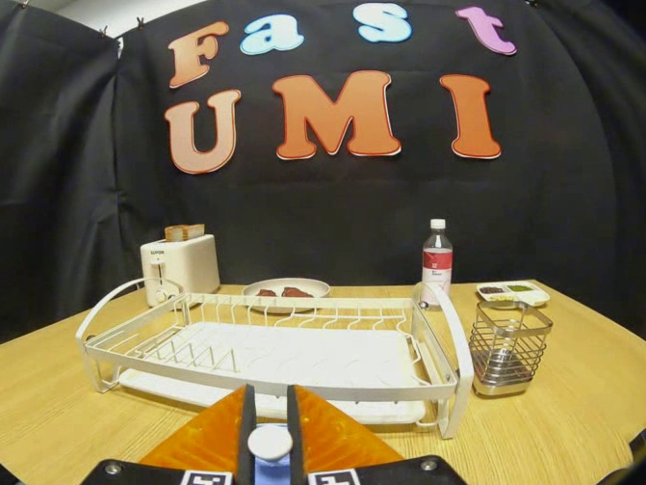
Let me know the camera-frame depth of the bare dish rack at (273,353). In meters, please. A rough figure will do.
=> Roughly 0.41 meters
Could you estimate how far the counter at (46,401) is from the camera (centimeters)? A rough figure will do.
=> Roughly 21 centimeters
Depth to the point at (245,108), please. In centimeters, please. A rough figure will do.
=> Roughly 85 centimeters
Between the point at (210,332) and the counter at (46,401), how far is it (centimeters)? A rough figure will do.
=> Roughly 30 centimeters
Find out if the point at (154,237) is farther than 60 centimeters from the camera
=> Yes
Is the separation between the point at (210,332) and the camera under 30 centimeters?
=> No
